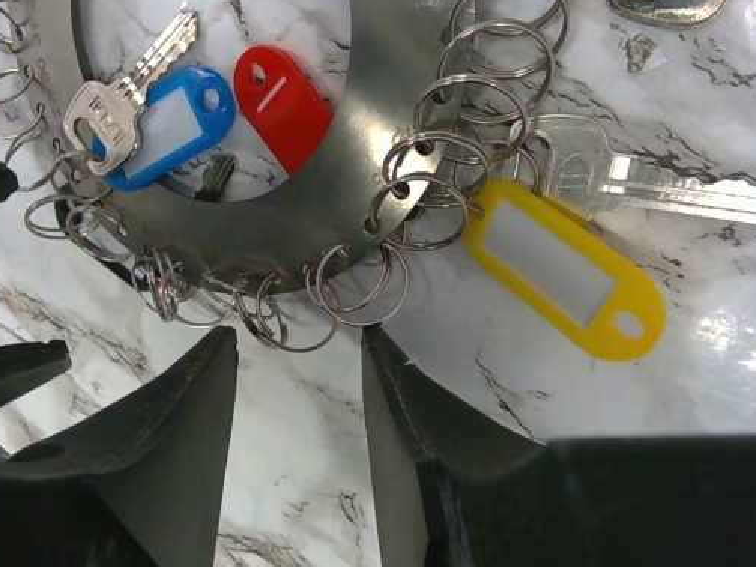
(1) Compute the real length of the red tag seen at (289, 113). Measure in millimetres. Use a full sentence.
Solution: Tip to tip, the red tag seen at (289, 113) measures about 29 mm.
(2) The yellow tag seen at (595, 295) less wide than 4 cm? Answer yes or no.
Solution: yes
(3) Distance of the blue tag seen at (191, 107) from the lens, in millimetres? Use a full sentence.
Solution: The range from the camera to the blue tag seen at (191, 107) is 157 mm.
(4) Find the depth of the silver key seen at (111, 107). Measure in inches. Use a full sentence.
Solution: The camera is separated from the silver key seen at (111, 107) by 6.5 in.
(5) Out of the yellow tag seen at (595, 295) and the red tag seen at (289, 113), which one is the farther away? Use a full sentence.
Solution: Between the yellow tag seen at (595, 295) and the red tag seen at (289, 113), the greater distance from the camera belongs to the red tag.
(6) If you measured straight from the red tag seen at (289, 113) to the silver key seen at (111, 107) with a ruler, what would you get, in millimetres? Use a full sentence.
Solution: distance from the red tag seen at (289, 113) to the silver key seen at (111, 107) is roughly 56 mm
